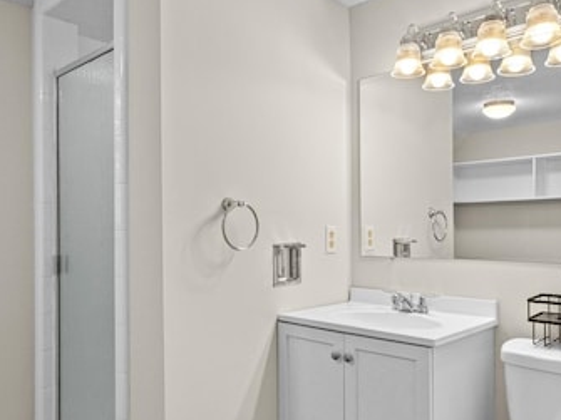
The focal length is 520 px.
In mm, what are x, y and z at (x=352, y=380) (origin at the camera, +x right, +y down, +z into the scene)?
(256, 613, 1815)

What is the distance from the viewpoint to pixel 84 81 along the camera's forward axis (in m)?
2.26

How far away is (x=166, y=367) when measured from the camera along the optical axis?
167cm

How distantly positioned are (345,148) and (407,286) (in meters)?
0.72

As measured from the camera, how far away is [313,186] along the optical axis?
7.59ft

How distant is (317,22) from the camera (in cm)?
239

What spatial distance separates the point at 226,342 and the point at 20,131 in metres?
1.45

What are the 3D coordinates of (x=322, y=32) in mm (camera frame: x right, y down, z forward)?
(182, -780, 2414)

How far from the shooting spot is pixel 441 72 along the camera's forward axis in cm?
215

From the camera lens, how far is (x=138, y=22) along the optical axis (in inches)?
72.7

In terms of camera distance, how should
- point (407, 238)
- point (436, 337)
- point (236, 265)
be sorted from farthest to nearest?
point (407, 238), point (236, 265), point (436, 337)

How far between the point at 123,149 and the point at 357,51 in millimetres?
1244

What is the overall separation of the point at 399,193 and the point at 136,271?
1.21 metres

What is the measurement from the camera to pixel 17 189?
2.42 metres

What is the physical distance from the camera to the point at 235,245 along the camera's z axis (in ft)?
6.42

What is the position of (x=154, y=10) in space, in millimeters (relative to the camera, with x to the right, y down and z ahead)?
(-418, -652, 1779)

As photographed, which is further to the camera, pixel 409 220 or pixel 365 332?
pixel 409 220

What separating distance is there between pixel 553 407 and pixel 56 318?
2.04 m

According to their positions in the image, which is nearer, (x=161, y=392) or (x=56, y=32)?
(x=161, y=392)

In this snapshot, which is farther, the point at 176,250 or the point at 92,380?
the point at 92,380

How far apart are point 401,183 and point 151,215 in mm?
1155

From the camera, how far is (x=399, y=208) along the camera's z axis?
7.73ft

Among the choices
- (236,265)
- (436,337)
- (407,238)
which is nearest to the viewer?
(436,337)
